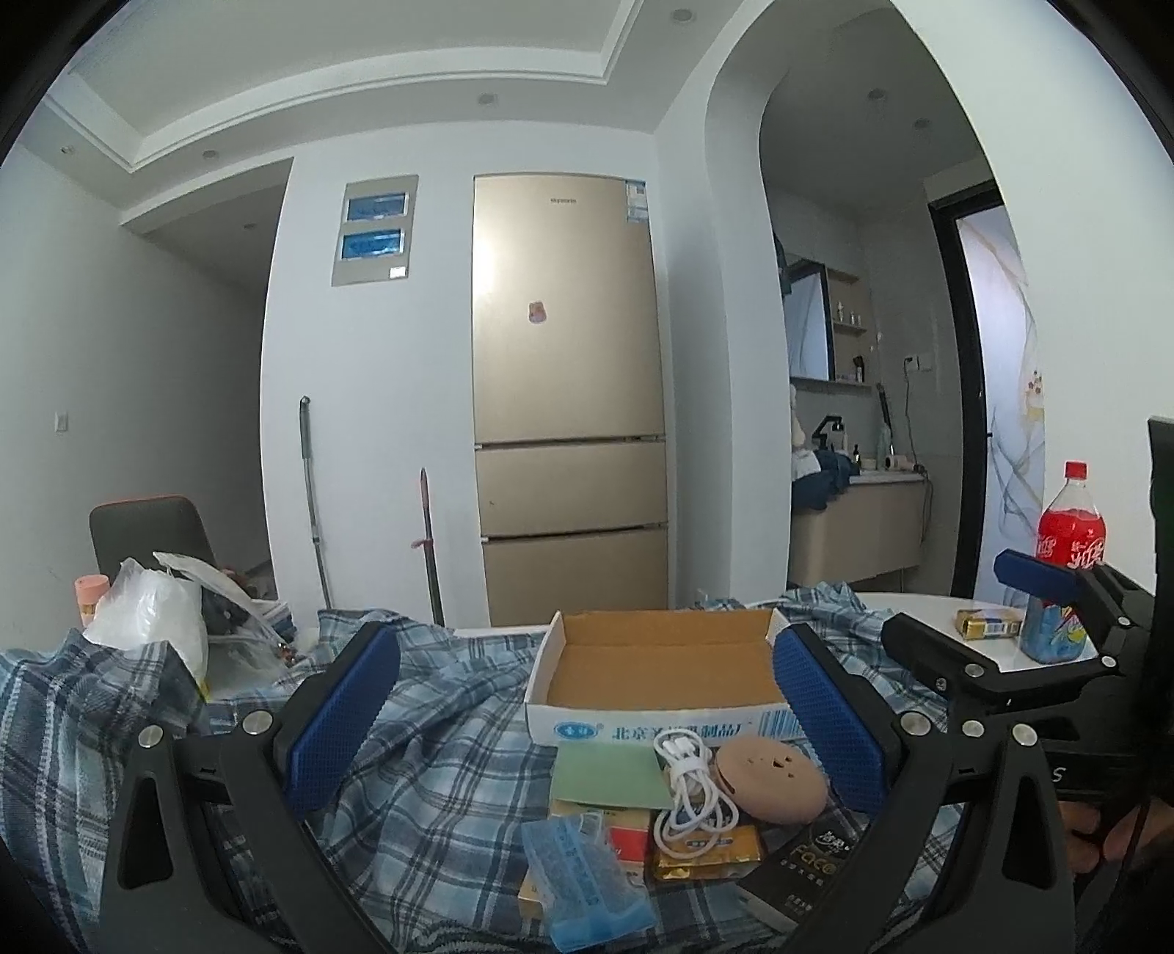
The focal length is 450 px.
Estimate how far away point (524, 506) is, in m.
1.201
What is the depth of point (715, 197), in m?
1.284
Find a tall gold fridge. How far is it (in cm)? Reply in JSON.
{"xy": [569, 398], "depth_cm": 119.2}
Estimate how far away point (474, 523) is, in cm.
168.1
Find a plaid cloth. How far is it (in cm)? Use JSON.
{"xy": [446, 776], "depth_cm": 26.3}
